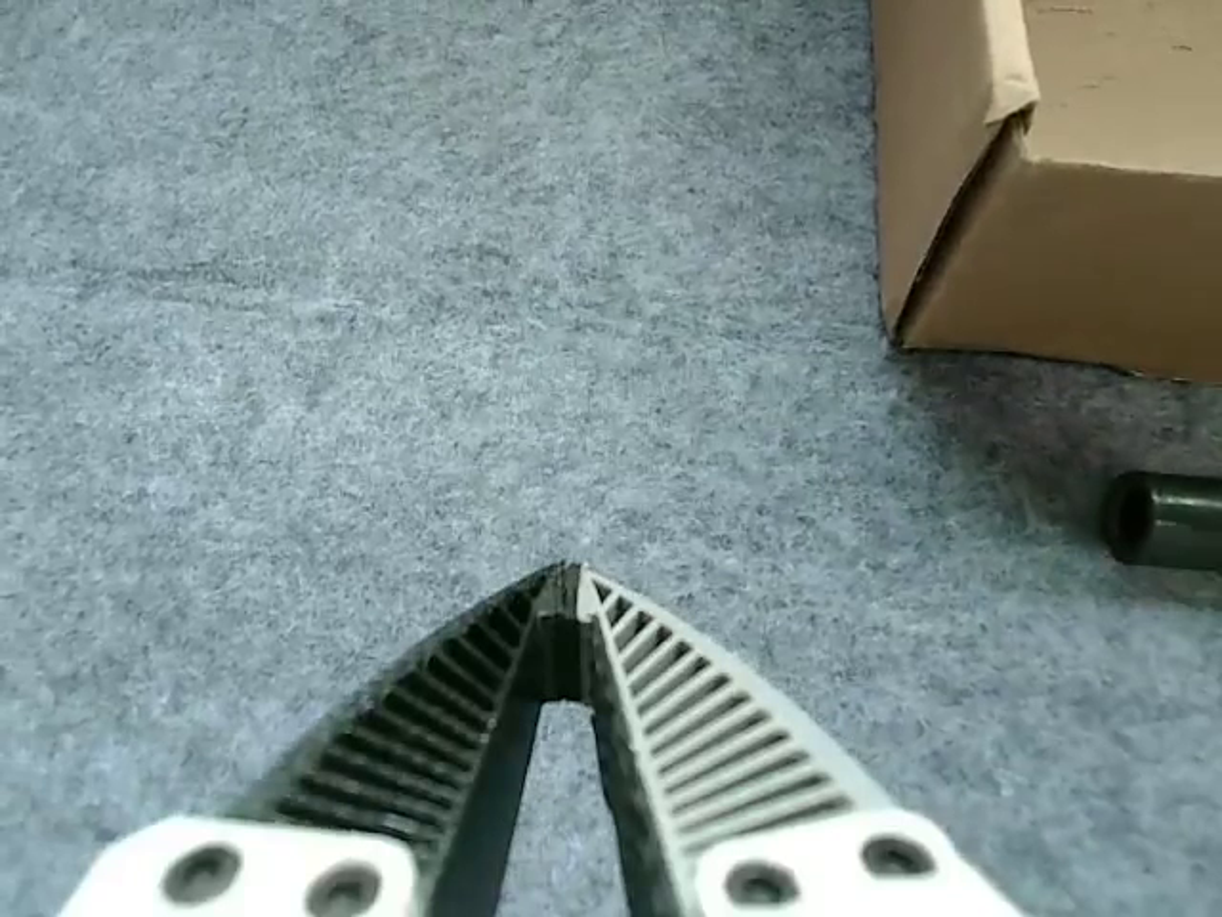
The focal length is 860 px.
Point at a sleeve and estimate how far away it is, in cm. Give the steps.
Location: (1161, 518)
Endpoints: (1158, 567), (1166, 473)
Apparent span = √((1166 − 1158)² + (567 − 473)²) = 94 px
True span ≈ 1.8 cm
Depth = focal length × true span ÷ apparent span = 860 × 1.8 ÷ 94 = 16.5 cm
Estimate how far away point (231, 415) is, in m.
0.18
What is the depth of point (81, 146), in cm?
21.6
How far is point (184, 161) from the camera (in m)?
0.21
